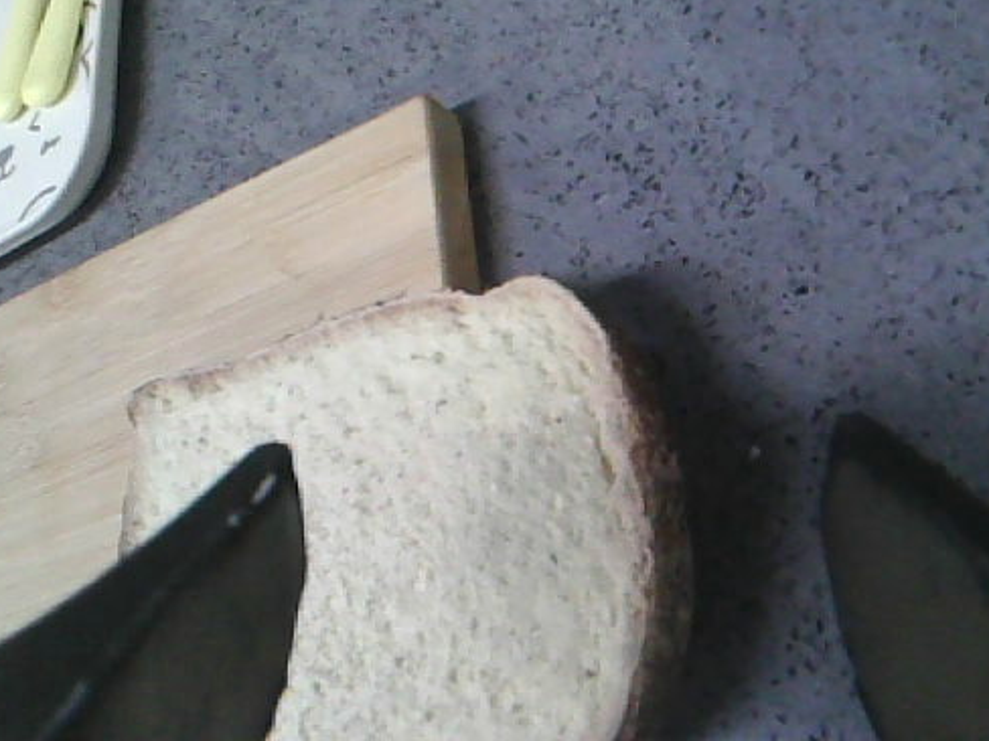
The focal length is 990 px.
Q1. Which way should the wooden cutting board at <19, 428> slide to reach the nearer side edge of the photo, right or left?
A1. left

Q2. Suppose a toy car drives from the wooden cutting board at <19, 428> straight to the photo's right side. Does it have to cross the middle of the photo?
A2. yes

